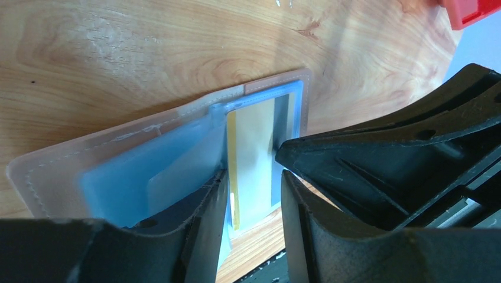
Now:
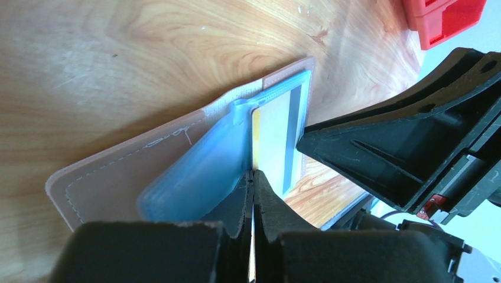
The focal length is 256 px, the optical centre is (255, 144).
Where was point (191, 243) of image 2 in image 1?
on the gripper
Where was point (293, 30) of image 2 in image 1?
[271, 27]
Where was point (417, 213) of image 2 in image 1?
hidden
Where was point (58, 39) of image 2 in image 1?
out of view
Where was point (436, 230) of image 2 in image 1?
hidden
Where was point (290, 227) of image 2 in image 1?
on the gripper
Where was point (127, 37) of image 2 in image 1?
[45, 61]
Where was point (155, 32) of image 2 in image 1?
[82, 52]
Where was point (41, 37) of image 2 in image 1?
out of view
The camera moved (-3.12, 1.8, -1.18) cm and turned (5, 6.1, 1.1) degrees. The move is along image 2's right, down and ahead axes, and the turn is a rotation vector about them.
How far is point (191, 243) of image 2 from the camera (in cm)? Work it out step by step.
Same point in image 1: it moves with the camera, so can't triangulate
Depth by eye: about 3.2 cm
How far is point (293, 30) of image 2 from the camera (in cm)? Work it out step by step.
Same point in image 1: (271, 27)
Lens distortion: small
Corrected for the turn = (271, 27) rotated by (-5, -6.1, -1.1) degrees = (242, 53)
Parallax in x = 242 - 293 = -51 px
Pixels from centre = 242 - 255 = -13 px
Depth = (focal length * move right - pixels from centre * move ahead) / parallax = (256 * (-3.12) - (-13) * (-1.18)) / (-51) = (-798.72 - 15.34) / (-51) = -814.06 / (-51) = 16.0 cm
